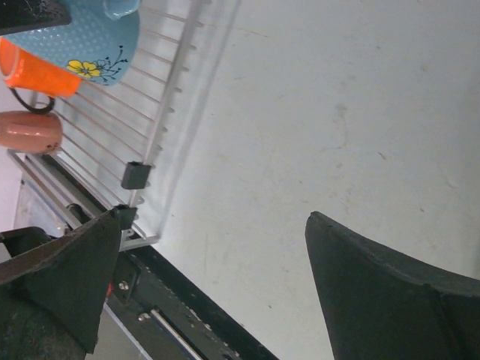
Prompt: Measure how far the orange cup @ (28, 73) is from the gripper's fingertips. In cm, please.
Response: 39.8cm

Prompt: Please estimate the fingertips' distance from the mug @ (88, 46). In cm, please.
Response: 20.5cm

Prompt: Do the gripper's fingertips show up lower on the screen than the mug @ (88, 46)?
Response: yes

